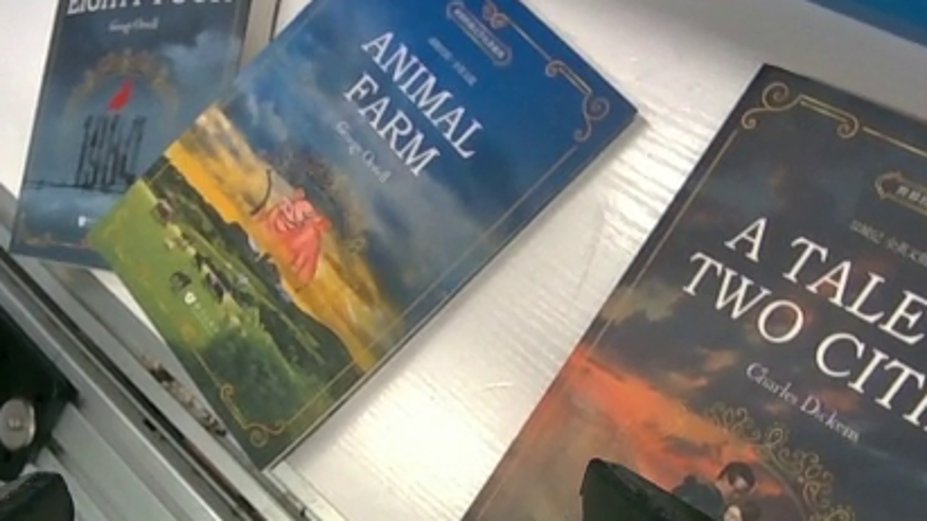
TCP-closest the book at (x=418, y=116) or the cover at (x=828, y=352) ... the cover
